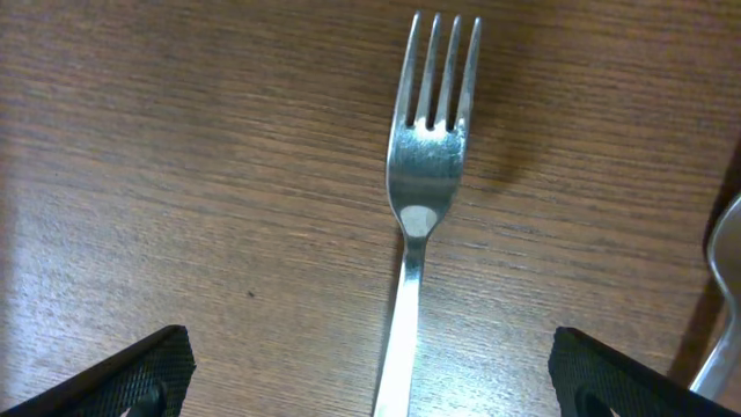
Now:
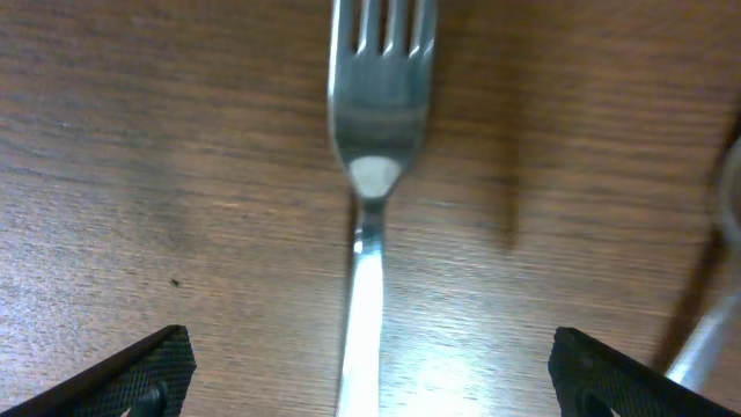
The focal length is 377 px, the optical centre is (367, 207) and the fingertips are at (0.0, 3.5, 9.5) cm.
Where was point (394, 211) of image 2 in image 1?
[431, 249]
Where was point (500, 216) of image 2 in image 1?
[519, 258]
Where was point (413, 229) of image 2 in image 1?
[447, 265]
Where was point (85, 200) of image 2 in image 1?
[191, 224]
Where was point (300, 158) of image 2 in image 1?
[360, 201]
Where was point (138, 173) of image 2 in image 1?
[234, 205]
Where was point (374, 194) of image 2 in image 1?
[417, 234]
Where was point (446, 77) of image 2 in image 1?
[479, 146]
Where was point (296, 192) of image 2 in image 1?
[355, 228]
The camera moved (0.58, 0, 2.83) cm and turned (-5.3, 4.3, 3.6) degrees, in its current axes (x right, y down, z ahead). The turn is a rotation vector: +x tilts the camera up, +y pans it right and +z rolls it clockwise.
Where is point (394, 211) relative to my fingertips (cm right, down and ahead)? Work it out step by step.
In image 1: (431, 249)
Lens distortion: small
With the camera's turn undone = (431, 249) rotated by (5.3, -4.3, -3.6) degrees = (403, 211)
Shift in x = 403 - 394 = 9 px, too small to triangulate
Depth ≈ 11.1 cm
Right of the camera = (x - centre x) · depth / focal length = (394 - 367) · 11.1 / 377 = 0.8 cm
Down from the camera = (y - centre y) · depth / focal length = (211 - 207) · 11.1 / 377 = 0.1 cm
Offset = (right, down, depth) - fingertips = (0.8, 0.1, 11.1) - (0.0, 3.5, 9.5) = (0.8, -3.4, 1.6) cm
If I closed now, would that point be between the fingertips? no
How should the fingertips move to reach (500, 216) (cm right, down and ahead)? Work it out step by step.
In image 1: (519, 258)
Lens distortion: small
With the camera's turn undone = (519, 258) rotated by (5.3, -4.3, -3.6) degrees = (488, 214)
Shift in x = 488 - 500 = -12 px
Pixels from centre = 488 - 367 = 121 px
Depth = (focal length · move right - pixels from centre · move ahead) / shift = (377 · 0.58 - 121 · 2.83) / (-12) = (218.66 - 342.43) / (-12) = -123.77 / (-12) = 10.3 cm
Right of the camera = (x - centre x) · depth / focal length = (500 - 367) · 10.3 / 377 = 3.6 cm
Down from the camera = (y - centre y) · depth / focal length = (216 - 207) · 10.3 / 377 = 0.2 cm
Offset = (right, down, depth) - fingertips = (3.6, 0.2, 10.3) - (0.0, 3.5, 9.5) = (3.6, -3.3, 0.8) cm
If I closed now, would that point be between the fingertips? no
